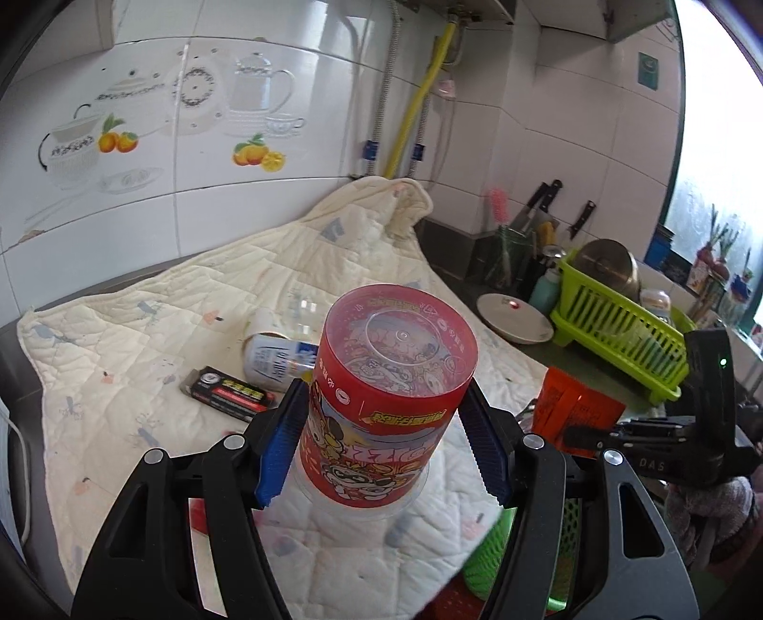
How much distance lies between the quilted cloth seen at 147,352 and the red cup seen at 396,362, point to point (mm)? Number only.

440

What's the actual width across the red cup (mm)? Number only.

52

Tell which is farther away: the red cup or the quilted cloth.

quilted cloth

